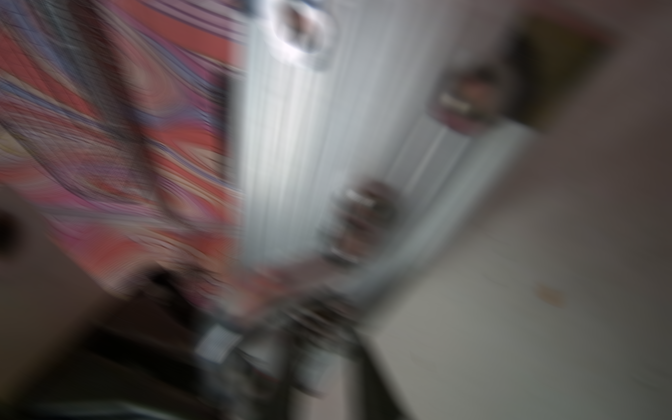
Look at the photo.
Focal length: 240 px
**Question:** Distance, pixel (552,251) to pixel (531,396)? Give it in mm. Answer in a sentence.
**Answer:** Measured point to point, pixel (552,251) and pixel (531,396) are 69 millimeters apart.

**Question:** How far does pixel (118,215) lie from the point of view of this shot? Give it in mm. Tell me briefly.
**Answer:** The camera depth at pixel (118,215) is 839 millimeters.

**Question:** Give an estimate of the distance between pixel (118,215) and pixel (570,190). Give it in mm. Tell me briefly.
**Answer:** The Euclidean distance from pixel (118,215) to pixel (570,190) measures 1126 millimeters.

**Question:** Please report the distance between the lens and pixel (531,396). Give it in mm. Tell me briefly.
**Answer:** Pixel (531,396) is at a depth of 118 millimeters.

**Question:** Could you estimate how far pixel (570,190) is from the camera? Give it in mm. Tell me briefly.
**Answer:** The image puts pixel (570,190) at a depth of 112 millimeters.

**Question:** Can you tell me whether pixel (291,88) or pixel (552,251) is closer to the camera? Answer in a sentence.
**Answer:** Measured from the camera, the closer of pixel (291,88) and pixel (552,251) is pixel (291,88).

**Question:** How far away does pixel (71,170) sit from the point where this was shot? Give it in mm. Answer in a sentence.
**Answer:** The estimated depth of pixel (71,170) from the camera is 640 millimeters.

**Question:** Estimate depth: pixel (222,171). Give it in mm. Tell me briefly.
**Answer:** The distance from the camera to pixel (222,171) is 710 millimeters.

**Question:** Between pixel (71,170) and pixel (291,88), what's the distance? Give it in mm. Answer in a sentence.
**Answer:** A straight line from pixel (71,170) to pixel (291,88) would be 907 millimeters long.

